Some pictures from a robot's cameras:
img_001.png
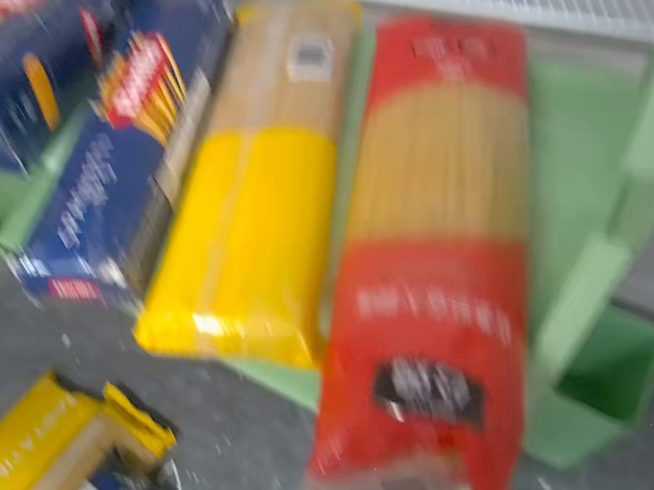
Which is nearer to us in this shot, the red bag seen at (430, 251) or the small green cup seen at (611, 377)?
The red bag.
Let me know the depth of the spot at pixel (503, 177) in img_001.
Around 286 mm.
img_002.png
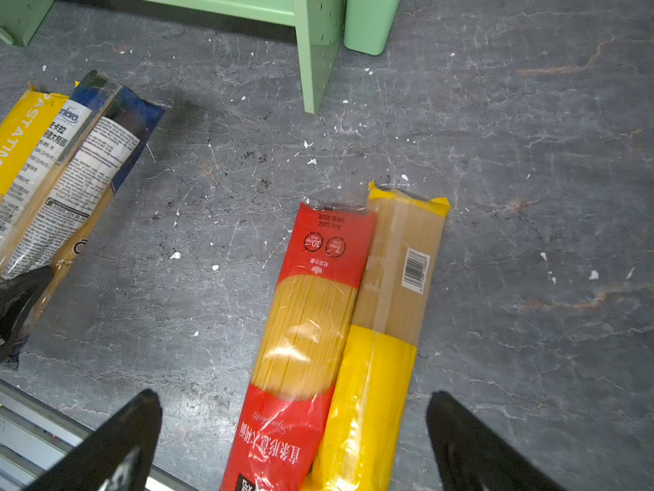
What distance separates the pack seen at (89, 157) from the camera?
Around 230 mm.
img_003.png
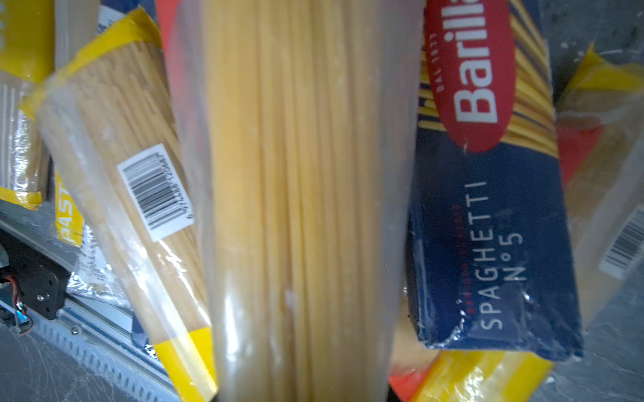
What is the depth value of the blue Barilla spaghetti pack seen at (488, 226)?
Around 104 mm.
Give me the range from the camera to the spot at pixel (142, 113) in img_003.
Around 105 mm.
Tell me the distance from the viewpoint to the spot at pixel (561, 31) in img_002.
Around 386 mm.
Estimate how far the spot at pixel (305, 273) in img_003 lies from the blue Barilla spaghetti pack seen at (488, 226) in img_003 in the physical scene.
Around 93 mm.
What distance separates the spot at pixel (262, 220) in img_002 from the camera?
Around 323 mm.
